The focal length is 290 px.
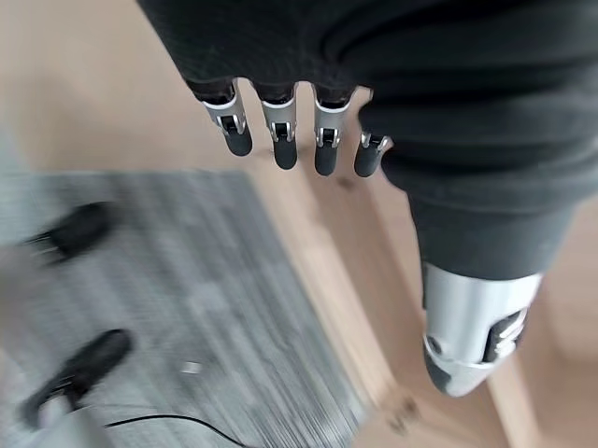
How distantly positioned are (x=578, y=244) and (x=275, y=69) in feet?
2.700

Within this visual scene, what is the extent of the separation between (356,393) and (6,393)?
0.802 m

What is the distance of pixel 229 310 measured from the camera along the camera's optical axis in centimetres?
69.1

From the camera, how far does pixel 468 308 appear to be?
8.2 cm

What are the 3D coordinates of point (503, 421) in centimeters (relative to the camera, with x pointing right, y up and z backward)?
(37.2, -34.3, -55.4)

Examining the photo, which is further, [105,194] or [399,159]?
[105,194]

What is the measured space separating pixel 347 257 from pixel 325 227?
0.113 meters

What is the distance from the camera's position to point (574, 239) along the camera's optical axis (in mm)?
638

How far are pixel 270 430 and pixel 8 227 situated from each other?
67.5 centimetres

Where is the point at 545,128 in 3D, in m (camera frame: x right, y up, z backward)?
(0.042, 0.020, -0.051)

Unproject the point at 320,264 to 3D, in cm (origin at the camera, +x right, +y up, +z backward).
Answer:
(3.8, -6.5, -78.4)

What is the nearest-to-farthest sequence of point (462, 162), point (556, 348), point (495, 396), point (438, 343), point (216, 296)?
point (462, 162)
point (438, 343)
point (495, 396)
point (216, 296)
point (556, 348)

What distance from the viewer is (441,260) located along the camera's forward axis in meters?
0.080

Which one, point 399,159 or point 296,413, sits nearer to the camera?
point 399,159

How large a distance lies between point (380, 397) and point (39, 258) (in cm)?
88.4

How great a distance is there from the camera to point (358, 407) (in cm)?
89.7

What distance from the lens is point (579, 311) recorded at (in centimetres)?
70.0

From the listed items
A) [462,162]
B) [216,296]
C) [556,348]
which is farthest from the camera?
[556,348]

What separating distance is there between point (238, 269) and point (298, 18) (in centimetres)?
68.8

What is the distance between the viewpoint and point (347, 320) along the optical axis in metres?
0.821

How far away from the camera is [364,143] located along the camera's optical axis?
15.5 cm

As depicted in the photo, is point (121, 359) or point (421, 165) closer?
point (421, 165)

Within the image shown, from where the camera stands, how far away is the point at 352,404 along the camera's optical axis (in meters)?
0.887
